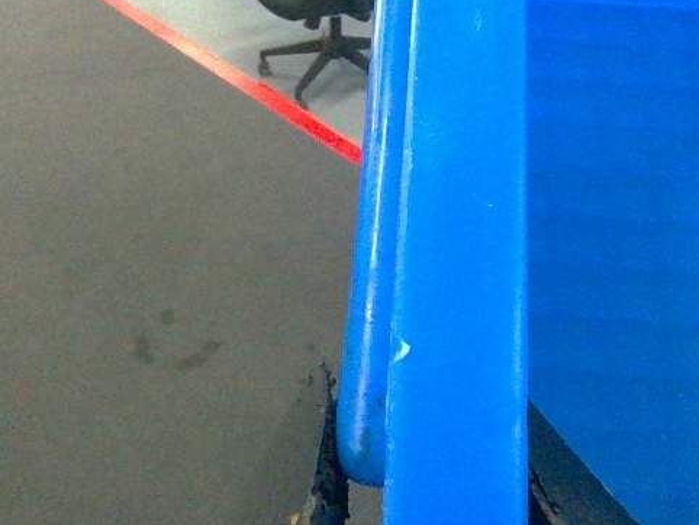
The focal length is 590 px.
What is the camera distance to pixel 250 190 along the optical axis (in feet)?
1.98

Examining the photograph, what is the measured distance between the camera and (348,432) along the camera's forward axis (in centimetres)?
7.6

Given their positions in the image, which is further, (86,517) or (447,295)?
(86,517)

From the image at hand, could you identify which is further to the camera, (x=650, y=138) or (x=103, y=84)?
(x=103, y=84)

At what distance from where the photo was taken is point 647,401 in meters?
0.21

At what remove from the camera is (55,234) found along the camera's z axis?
56.4 cm

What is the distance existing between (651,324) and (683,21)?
142 millimetres

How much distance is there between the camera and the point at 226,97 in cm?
75.2

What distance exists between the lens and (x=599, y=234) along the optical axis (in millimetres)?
236

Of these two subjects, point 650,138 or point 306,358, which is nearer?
point 650,138

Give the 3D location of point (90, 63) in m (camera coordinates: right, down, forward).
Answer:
(-0.373, -0.289, 0.849)

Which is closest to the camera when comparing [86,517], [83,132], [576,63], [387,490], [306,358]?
[387,490]

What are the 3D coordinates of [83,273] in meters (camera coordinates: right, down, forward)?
(-0.232, 0.010, 0.517)

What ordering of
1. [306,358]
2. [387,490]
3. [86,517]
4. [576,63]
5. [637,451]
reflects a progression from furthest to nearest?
1. [306,358]
2. [86,517]
3. [576,63]
4. [637,451]
5. [387,490]

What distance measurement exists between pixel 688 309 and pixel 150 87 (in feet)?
2.42

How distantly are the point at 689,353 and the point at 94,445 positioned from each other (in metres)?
0.34

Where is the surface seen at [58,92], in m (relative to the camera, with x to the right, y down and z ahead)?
(-0.391, -0.230, 0.793)

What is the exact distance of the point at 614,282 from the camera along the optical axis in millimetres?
230

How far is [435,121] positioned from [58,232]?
0.57m

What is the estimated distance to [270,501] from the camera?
0.228 ft

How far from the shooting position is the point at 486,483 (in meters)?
0.06

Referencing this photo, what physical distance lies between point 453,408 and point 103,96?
0.82 metres
